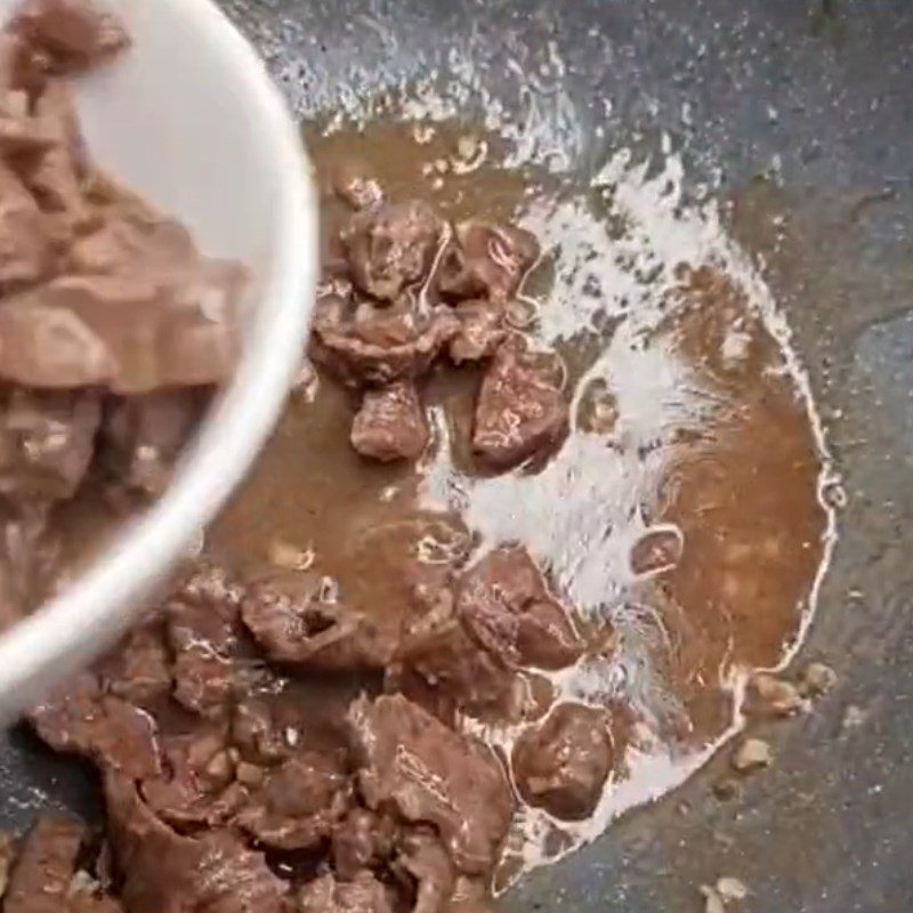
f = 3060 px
- What depth would a depth sensor at the camera report for the cooked beef piece seen at (431, 777)? (Unit: m) Number only.
= 0.642
- What's the distance between the cooked beef piece seen at (431, 777) and pixel (116, 740)? (Unit: m) Number only.
= 0.067
- What distance is pixel (673, 648) from the camera at? (Unit: m) Number only.
= 0.675
- Can you tell how far pixel (116, 740) is from the camera? (Unit: m) Number only.
= 0.645
